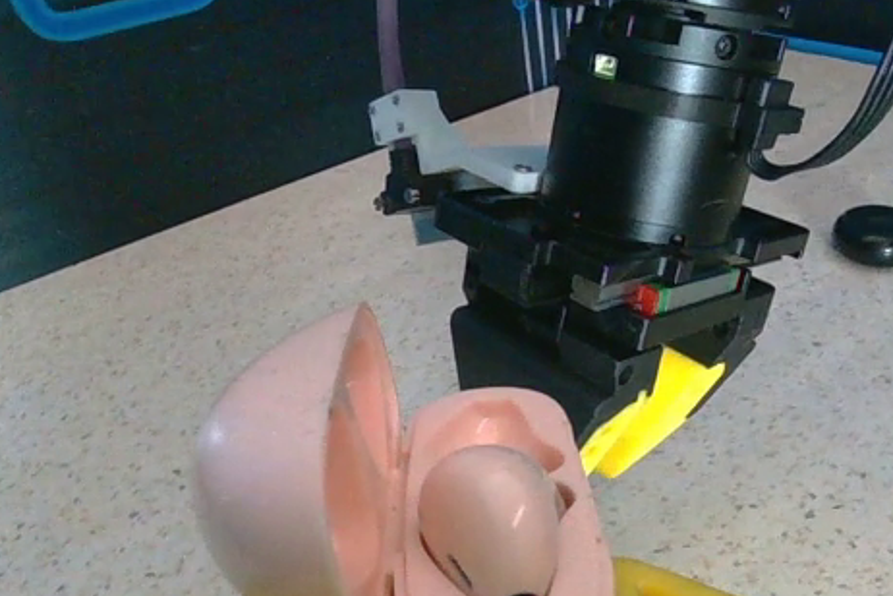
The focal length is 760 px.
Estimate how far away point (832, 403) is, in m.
0.338
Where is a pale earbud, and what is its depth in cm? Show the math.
Pixel: (489, 502)
Opposite edges: (418, 519), (556, 535)
Span in the image = √((556 − 418)² + (535 − 519)²) = 139 px
Real span ≈ 1.3 cm
Distance = focal length × real span ÷ span in the image = 760 × 1.3 ÷ 139 = 7.1 cm
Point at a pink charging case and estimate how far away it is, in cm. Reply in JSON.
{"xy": [308, 476], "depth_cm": 6.0}
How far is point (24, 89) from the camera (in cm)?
48.4
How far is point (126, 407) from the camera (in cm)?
39.4
